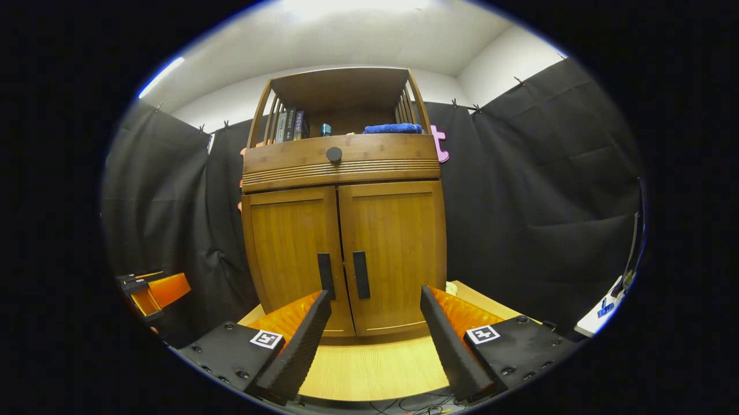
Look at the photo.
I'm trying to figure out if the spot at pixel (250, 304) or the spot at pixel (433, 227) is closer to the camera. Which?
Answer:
The spot at pixel (433, 227)
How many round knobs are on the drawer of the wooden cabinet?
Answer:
One knob
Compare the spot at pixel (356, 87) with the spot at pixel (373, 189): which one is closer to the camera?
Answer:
The spot at pixel (373, 189)
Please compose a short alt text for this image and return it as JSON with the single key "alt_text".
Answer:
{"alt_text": "Fisheye view of a wooden cabinet in front of black curtains, with black and orange gripper jaws in the foreground"}
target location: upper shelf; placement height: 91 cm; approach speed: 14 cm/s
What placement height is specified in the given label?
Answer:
91 cm
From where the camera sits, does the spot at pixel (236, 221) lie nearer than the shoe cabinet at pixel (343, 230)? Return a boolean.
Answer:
False
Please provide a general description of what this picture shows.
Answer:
A fisheye view shows a brown wooden cabinet with a drawer, two closed doors and an open upper shelf holding a few items, standing before black curtains, with black and orange gripper jaws in the foreground.
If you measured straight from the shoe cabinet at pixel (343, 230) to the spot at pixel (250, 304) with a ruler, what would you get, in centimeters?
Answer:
111.6 cm
